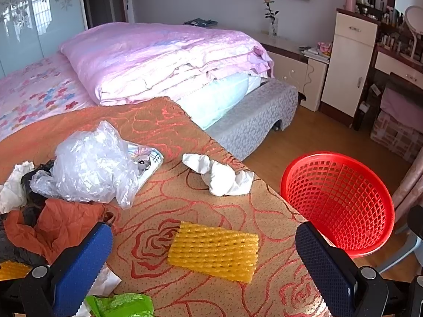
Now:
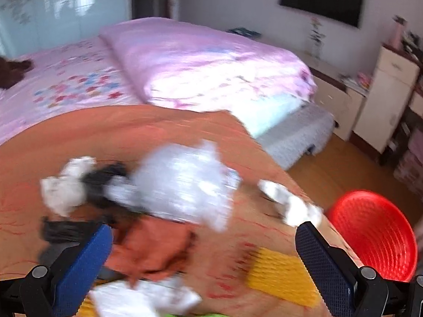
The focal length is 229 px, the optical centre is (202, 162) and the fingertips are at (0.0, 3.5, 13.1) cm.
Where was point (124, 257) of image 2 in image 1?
[36, 239]
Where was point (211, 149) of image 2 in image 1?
[111, 129]
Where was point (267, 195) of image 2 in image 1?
[191, 168]
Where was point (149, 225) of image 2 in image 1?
[56, 207]
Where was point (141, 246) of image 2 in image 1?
[50, 228]
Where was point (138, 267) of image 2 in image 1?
[50, 248]
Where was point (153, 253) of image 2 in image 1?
[61, 234]
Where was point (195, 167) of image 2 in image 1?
[95, 148]
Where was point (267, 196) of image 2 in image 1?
[192, 169]
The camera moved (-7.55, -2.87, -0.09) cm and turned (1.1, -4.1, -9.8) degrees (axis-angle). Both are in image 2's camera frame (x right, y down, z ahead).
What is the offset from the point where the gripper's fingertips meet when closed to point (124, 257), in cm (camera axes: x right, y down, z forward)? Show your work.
Same point in image 1: (36, 239)
Lens distortion: too large to triangulate
Estimated depth: about 15.1 cm
Right of the camera: about -5.8 cm
Down from the camera: about 7.0 cm
Offset = (right, down, depth) - fingertips = (-5.8, 7.0, 15.1) - (0.0, 3.5, 13.1) = (-5.8, 3.5, 2.0) cm
Between the fingers? no
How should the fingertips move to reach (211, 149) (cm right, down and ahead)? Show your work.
Same point in image 1: (111, 129)
Lens distortion: too large to triangulate
Estimated depth: about 20.6 cm
Right of the camera = (x - centre x) * depth / focal length = (211 - 202) * 20.6 / 229 = 0.8 cm
Down from the camera = (y - centre y) * depth / focal length = (149 - 162) * 20.6 / 229 = -1.2 cm
Offset = (right, down, depth) - fingertips = (0.8, -1.2, 20.6) - (0.0, 3.5, 13.1) = (0.8, -4.7, 7.5) cm
Between the fingers? no
